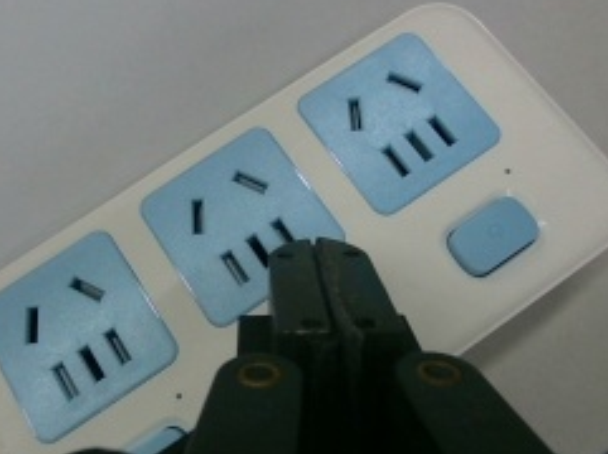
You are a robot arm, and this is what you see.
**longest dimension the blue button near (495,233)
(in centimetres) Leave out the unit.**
1.8

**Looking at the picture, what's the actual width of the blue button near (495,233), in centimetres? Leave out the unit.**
1.2

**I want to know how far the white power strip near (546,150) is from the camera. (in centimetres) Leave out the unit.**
12.0

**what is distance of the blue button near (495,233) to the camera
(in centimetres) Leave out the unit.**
11.4

